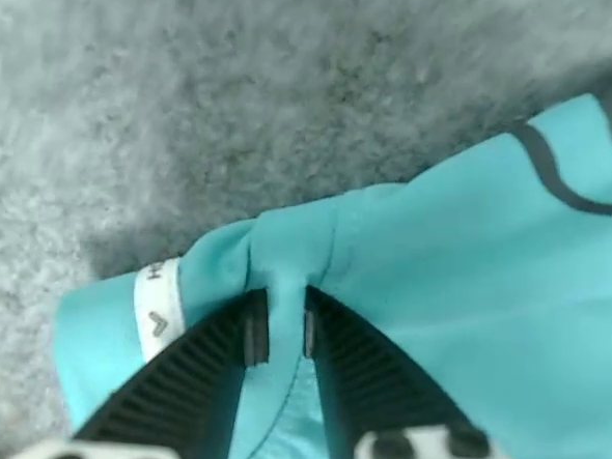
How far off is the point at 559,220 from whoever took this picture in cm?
10.8 centimeters

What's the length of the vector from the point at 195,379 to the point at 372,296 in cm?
4.6 centimeters

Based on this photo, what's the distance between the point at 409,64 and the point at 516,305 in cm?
6.3 centimeters

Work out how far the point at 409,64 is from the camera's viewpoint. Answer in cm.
10.4 centimeters

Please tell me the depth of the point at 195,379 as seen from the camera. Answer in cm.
9.4 centimeters

